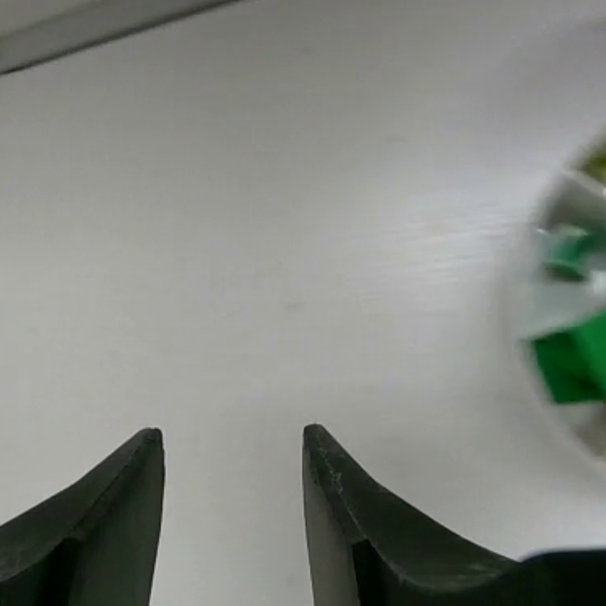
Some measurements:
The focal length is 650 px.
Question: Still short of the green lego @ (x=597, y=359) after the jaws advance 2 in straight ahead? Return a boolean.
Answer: true

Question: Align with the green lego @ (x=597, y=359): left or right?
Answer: right

